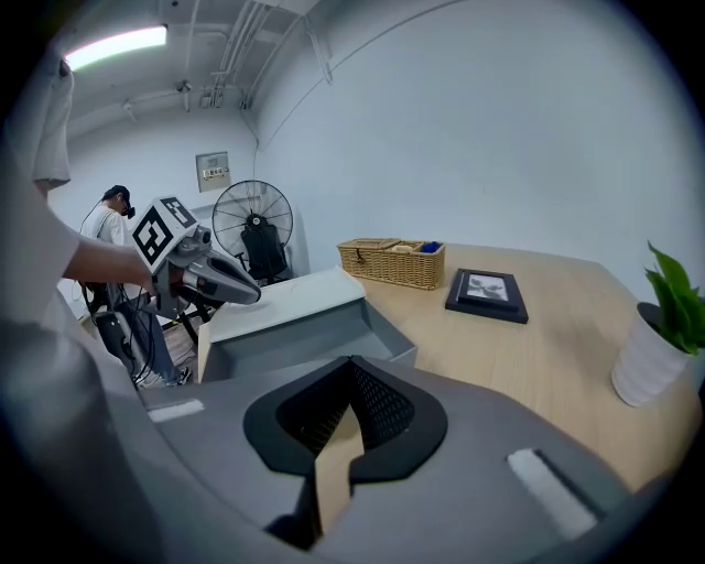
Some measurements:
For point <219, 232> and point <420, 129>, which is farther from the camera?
point <219, 232>
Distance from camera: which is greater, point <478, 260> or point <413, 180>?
point <413, 180>
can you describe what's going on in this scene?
it's a fisheye view of a room with pale walls and a light wood table holding a wicker basket, a dark picture frame, a potted plant and a grey and white box. someone on the left is holding a gripper device with black and white markers on it over the box. behind them there's another person in a dark cap and a big round fan.
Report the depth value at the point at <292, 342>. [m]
0.236 metres
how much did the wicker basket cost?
i can't tell the basket's price from a photo.
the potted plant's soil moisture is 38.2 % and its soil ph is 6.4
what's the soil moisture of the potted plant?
the potted plant's soil moisture is 38.2 %.
